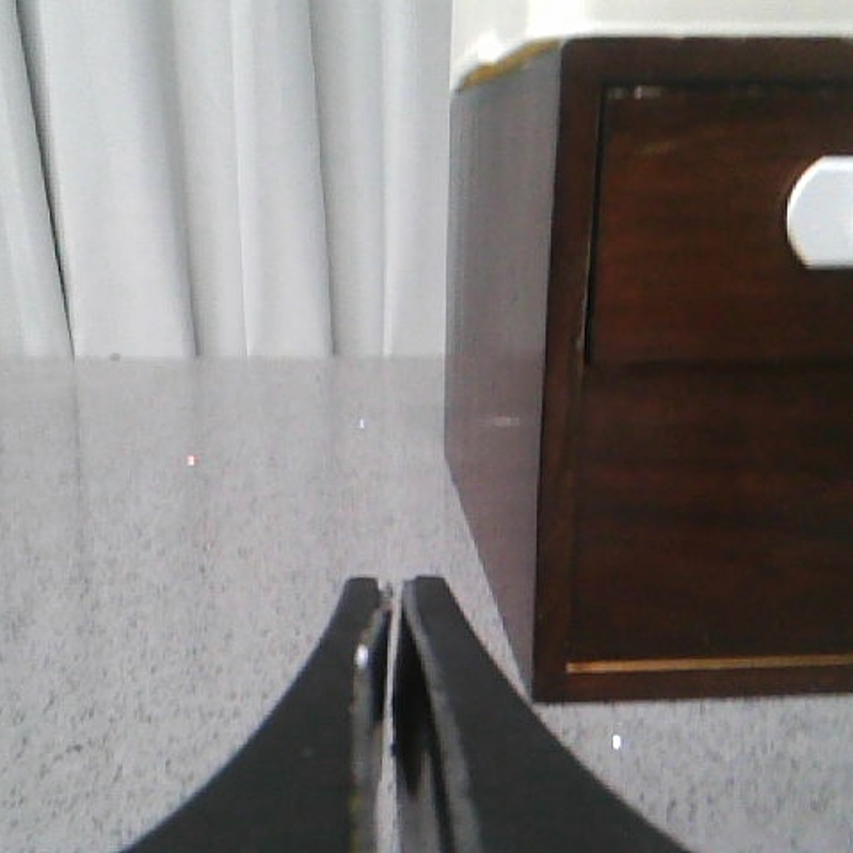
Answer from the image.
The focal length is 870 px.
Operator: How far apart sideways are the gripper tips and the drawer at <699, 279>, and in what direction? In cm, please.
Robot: right 9.4
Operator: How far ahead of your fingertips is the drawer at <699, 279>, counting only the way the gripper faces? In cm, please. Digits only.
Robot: 16.0
